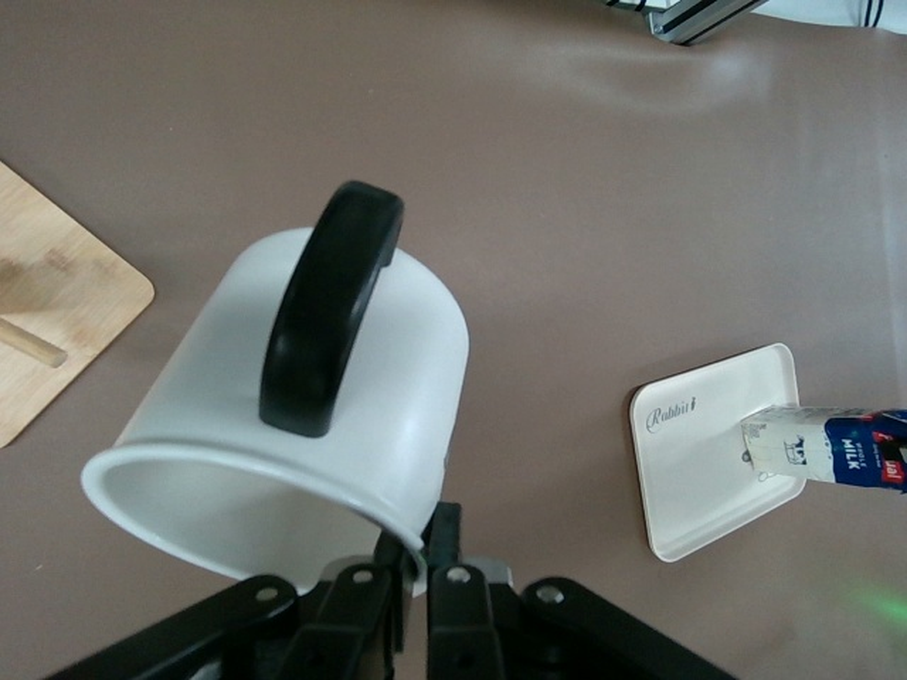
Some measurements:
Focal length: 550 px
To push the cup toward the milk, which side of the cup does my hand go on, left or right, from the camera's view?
Left
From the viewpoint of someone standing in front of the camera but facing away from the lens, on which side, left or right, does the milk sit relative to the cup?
Right
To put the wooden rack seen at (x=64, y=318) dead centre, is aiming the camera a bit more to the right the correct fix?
No
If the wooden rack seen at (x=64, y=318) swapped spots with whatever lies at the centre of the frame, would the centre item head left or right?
Left
